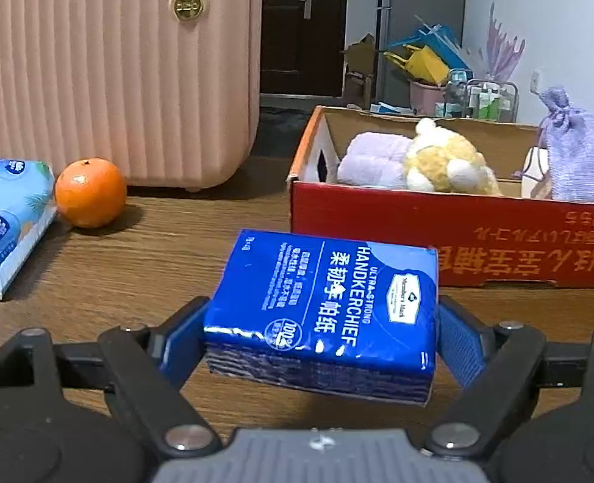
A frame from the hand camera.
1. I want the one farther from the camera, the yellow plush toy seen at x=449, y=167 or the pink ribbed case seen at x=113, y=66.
pink ribbed case
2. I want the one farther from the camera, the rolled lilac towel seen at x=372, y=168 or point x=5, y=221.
rolled lilac towel seen at x=372, y=168
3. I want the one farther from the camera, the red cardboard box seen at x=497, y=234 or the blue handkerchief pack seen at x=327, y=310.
red cardboard box
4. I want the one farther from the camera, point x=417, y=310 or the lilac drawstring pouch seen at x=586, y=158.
lilac drawstring pouch seen at x=586, y=158
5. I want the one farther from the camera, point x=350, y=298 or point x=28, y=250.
point x=28, y=250
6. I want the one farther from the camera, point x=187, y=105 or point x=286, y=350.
point x=187, y=105
